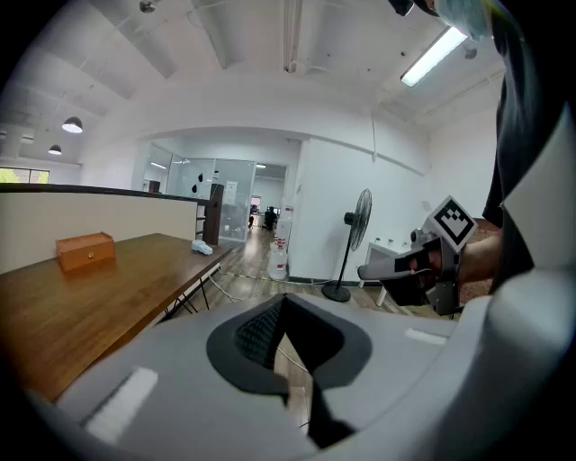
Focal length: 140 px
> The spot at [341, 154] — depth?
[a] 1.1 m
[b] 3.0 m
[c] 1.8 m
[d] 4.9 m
c
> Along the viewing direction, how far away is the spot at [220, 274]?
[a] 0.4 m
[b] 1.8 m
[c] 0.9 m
b
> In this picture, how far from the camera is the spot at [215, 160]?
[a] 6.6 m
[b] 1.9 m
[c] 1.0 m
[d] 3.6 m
d
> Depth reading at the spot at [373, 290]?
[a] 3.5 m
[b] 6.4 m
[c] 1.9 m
c
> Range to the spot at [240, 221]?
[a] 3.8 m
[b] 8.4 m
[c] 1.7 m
a
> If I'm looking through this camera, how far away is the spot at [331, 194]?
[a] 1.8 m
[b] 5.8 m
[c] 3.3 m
a
